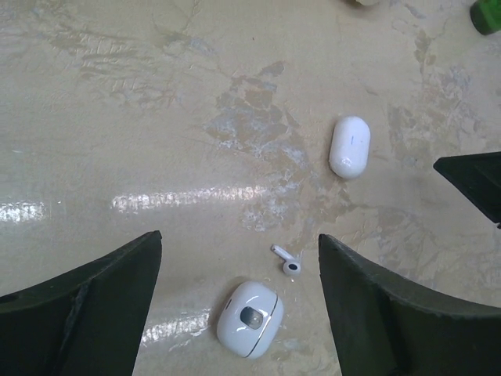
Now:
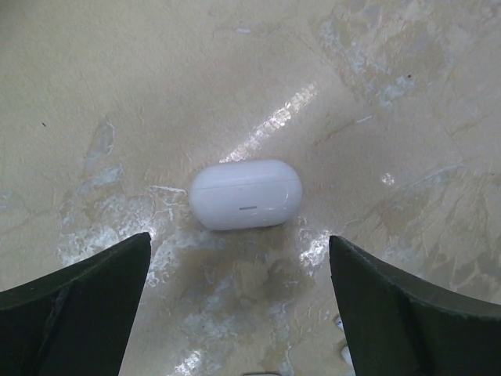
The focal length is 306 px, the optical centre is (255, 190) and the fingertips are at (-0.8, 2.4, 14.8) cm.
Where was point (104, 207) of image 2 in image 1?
[256, 98]
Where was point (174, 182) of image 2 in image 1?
[297, 116]
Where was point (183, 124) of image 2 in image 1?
[316, 95]
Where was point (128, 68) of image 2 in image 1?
[306, 52]
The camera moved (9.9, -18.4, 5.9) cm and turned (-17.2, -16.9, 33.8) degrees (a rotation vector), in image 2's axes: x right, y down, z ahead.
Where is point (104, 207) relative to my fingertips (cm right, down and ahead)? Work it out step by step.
In image 1: (256, 98)
Lens distortion: small
Corrected for the turn = (256, 98) rotated by (17.2, 16.9, -33.8) degrees = (260, -23)
Shift in y = -23 - 207 = -230 px
Pixels from centre = -23 - 190 = -213 px
Depth = (focal length * move down - pixels from centre * move ahead) / shift = (306 * (-18.4) - (-213) * 5.9) / (-230) = (-5630.4 - (-1256.7)) / (-230) = -4373.7 / (-230) = 19.0 cm
Right of the camera = (x - centre x) * depth / focal length = (104 - 255) * 19.0 / 306 = -9.4 cm
Down from the camera = (y - centre y) * depth / focal length = (207 - 190) * 19.0 / 306 = 1.1 cm
Offset = (right, down, depth) - fingertips = (-9.4, 1.1, 19.0) - (-0.8, 2.4, 14.8) = (-8.6, -1.3, 4.2) cm
Is that point where the fingertips would close? no
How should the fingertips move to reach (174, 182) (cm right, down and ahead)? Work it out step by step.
In image 1: (297, 116)
Lens distortion: small
Corrected for the turn = (297, 116) rotated by (17.2, 16.9, -33.8) degrees = (312, -40)
Shift in y = -40 - 182 = -222 px
Pixels from centre = -40 - 190 = -230 px
Depth = (focal length * move down - pixels from centre * move ahead) / shift = (306 * (-18.4) - (-230) * 5.9) / (-222) = (-5630.4 - (-1357)) / (-222) = -4273.4 / (-222) = 19.2 cm
Right of the camera = (x - centre x) * depth / focal length = (174 - 255) * 19.2 / 306 = -5.1 cm
Down from the camera = (y - centre y) * depth / focal length = (182 - 190) * 19.2 / 306 = -0.5 cm
Offset = (right, down, depth) - fingertips = (-5.1, -0.5, 19.2) - (-0.8, 2.4, 14.8) = (-4.3, -2.9, 4.4) cm
Is that point where the fingertips would close? no
